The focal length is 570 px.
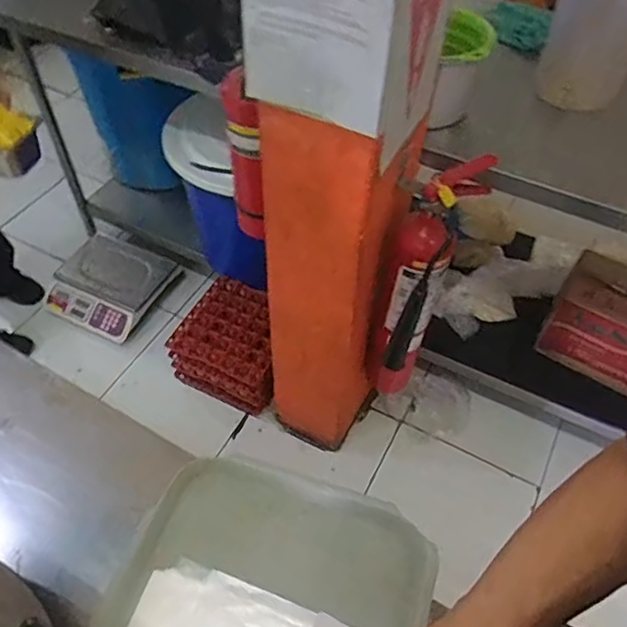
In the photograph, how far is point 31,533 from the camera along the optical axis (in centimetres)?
61.1

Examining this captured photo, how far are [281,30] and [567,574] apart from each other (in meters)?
0.699

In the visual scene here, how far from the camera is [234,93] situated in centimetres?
96.5

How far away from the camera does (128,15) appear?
128.3 cm

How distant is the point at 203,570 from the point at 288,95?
0.633 meters

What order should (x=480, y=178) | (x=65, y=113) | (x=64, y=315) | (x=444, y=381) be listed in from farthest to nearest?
(x=65, y=113) → (x=64, y=315) → (x=444, y=381) → (x=480, y=178)

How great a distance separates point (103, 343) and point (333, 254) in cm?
102.8

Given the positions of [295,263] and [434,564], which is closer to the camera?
[434,564]

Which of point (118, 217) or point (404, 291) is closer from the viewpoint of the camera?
point (404, 291)

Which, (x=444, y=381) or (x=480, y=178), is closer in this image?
(x=480, y=178)

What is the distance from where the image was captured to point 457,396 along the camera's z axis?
5.307 ft

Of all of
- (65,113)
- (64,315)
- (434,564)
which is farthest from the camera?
(65,113)

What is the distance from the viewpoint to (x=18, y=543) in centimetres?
60.3

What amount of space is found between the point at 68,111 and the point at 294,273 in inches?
66.44

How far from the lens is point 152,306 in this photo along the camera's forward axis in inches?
72.64

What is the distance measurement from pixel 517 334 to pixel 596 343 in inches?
11.60

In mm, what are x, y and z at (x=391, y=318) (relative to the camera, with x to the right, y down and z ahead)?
(164, 11, 1203)

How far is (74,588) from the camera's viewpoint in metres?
0.582

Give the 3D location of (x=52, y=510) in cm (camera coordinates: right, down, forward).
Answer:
(-28.9, 21.9, 62.9)

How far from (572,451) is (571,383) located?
19.2 cm

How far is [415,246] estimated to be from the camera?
42.28 inches

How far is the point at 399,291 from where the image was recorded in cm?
112.5

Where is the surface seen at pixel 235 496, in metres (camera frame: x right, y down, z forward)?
(-0.085, 0.201, 0.626)
